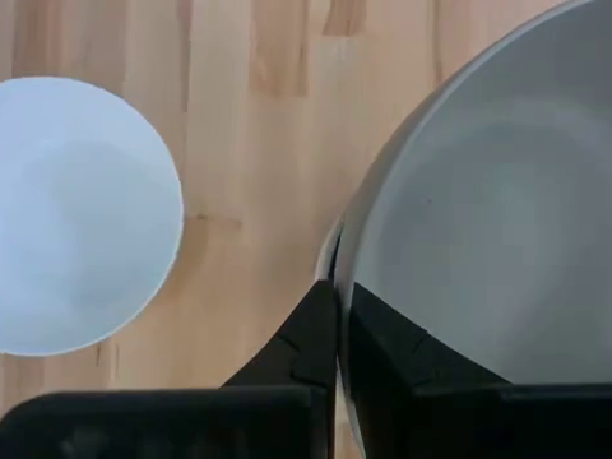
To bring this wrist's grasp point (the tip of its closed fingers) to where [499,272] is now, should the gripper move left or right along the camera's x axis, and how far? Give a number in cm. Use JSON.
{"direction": "right", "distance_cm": 5.8}

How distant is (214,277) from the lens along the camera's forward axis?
29.3 centimetres

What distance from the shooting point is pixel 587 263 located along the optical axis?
0.497ft

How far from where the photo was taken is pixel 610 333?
153 millimetres

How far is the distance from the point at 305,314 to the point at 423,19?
306 mm

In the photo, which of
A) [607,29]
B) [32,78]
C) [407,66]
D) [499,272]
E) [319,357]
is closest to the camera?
[319,357]

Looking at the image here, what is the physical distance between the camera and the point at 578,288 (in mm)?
152

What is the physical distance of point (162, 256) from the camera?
0.249m

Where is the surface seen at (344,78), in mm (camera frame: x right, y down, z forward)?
(29, -113, 308)

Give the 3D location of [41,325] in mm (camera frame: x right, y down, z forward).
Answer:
(-159, 58, 247)

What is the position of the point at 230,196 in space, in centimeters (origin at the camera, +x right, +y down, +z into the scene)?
(-5.4, -2.3, 29.7)

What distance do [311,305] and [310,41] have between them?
0.270m

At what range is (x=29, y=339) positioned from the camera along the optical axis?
0.233 m

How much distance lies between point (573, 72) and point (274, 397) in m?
0.138

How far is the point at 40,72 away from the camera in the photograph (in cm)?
29.2

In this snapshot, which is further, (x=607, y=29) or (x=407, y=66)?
(x=407, y=66)

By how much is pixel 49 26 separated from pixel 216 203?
0.175 metres

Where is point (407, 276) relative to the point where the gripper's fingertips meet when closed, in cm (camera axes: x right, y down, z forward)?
(2.3, -0.2, 2.9)

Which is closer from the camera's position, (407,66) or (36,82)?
(36,82)

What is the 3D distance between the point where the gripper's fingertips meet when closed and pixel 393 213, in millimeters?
36

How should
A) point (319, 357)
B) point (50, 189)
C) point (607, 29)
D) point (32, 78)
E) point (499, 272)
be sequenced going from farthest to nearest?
point (50, 189) > point (32, 78) > point (499, 272) > point (607, 29) > point (319, 357)

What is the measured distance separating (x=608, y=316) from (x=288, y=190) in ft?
0.665

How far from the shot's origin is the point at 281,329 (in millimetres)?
76

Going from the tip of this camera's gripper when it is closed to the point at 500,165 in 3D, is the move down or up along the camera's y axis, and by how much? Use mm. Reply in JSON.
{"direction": "up", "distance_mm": 39}

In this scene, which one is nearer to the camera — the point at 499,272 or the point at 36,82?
the point at 499,272

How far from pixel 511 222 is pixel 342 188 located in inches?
6.60

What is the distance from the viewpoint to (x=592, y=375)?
15.2 cm
